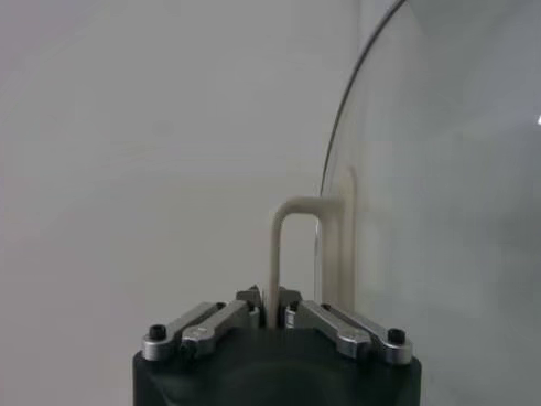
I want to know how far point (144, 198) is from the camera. 0.575m.
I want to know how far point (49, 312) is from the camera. 0.573m.
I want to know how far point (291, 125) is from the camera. 0.580m.
